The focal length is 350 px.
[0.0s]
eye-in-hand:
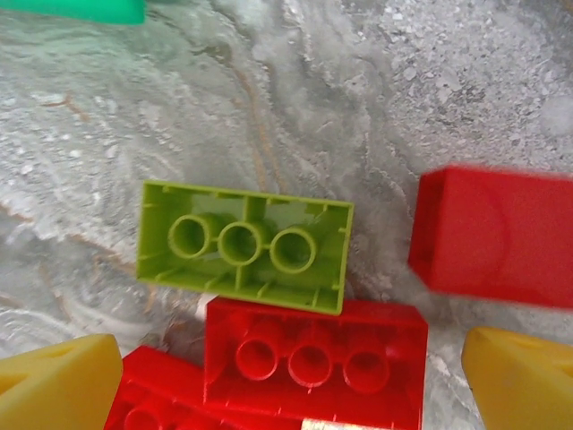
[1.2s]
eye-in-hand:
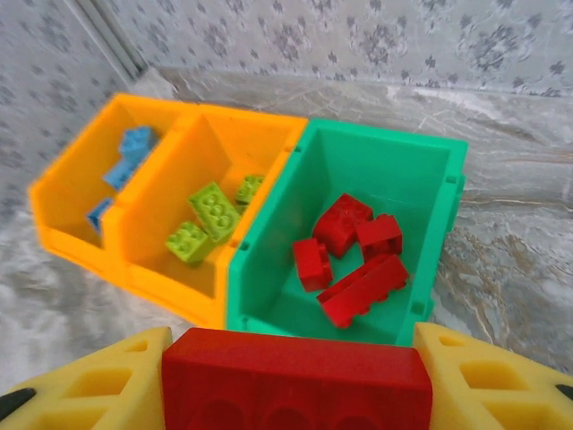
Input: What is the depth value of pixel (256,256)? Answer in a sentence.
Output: The distance between the lens and pixel (256,256) is 24.0 cm.
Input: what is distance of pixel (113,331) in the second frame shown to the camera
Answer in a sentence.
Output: The scene depth at pixel (113,331) in the second frame shown is 31.8 cm.
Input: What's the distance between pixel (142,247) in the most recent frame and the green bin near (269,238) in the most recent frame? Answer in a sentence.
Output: Measured in 3D, the distance from pixel (142,247) in the most recent frame to the green bin near (269,238) in the most recent frame is 12.8 cm.
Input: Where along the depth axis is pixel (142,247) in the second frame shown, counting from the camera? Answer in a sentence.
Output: The distance between the lens and pixel (142,247) in the second frame shown is 30.6 cm.
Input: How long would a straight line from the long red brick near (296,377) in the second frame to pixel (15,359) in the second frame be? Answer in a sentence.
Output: Pixel (15,359) in the second frame lies at a distance from the long red brick near (296,377) in the second frame of about 38.4 cm.
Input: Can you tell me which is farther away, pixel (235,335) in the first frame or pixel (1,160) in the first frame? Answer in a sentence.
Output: Of pixel (235,335) in the first frame and pixel (1,160) in the first frame, the one sitting further away is pixel (1,160) in the first frame.
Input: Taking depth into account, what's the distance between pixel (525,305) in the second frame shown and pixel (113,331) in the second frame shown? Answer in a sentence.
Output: The straight-line distance between pixel (525,305) in the second frame shown and pixel (113,331) in the second frame shown is 33.8 cm.
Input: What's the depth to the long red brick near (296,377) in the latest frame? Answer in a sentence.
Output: Along the camera's viewing axis, the long red brick near (296,377) in the latest frame is 6.8 cm out.
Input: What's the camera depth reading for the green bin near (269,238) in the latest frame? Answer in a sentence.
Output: The distance between the lens and the green bin near (269,238) in the latest frame is 25.1 cm.
